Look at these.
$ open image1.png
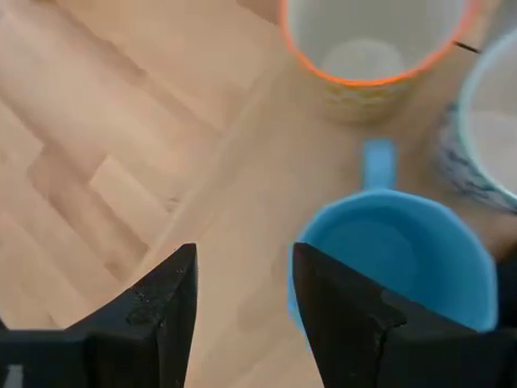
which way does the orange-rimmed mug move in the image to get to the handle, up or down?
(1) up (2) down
2
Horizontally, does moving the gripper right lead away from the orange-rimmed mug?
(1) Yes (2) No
2
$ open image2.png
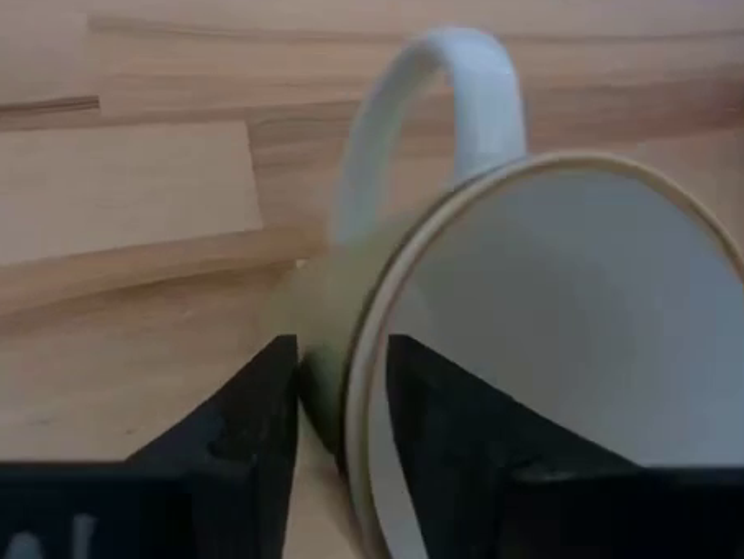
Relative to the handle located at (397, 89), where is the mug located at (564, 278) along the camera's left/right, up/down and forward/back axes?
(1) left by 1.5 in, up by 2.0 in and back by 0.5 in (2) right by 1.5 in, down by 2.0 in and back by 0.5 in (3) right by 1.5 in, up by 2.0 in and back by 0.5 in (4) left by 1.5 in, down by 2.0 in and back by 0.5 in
2
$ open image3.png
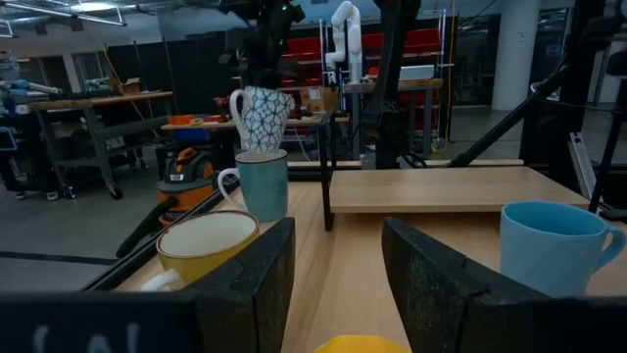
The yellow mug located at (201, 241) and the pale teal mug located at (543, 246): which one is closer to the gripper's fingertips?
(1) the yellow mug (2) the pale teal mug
1
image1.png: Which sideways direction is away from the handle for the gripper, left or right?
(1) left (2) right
1
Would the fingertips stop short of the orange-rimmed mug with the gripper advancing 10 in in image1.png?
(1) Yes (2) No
2
